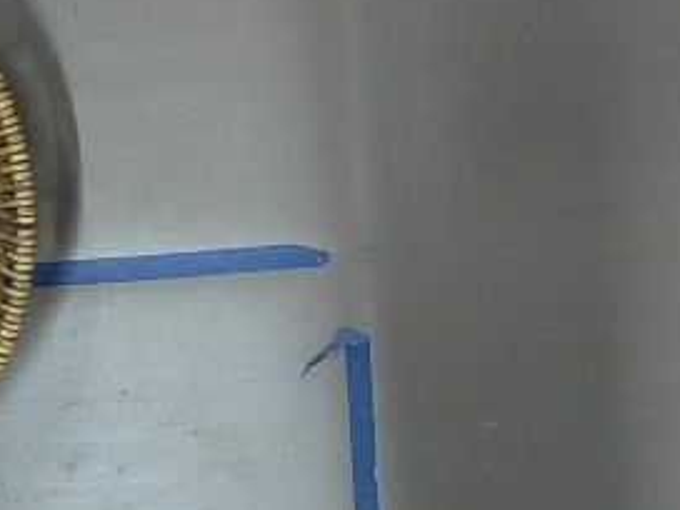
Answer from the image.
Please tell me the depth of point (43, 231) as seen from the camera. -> ~17.8 inches
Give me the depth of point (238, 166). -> ~17.7 inches
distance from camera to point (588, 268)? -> ~18.0 inches
